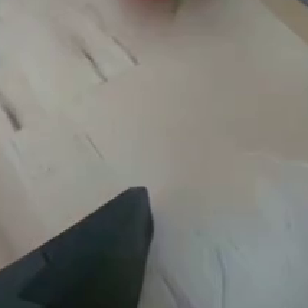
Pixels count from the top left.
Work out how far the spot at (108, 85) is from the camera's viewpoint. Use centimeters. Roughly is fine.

13 centimeters.

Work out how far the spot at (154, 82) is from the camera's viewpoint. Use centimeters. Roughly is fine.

13 centimeters.

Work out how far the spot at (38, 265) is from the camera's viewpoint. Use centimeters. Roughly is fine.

7 centimeters.

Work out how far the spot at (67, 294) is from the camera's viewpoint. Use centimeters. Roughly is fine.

7 centimeters.

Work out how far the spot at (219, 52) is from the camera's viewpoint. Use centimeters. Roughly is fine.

13 centimeters.

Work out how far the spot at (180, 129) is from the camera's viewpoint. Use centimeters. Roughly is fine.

12 centimeters.

